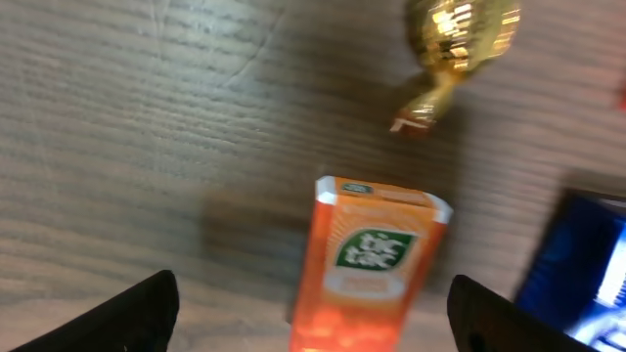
### closer to the fingers: the gold-wrapped candy at pixel (456,28) or the orange mint box at pixel (377,259)
Reply in plain English.
The orange mint box is the nearer one.

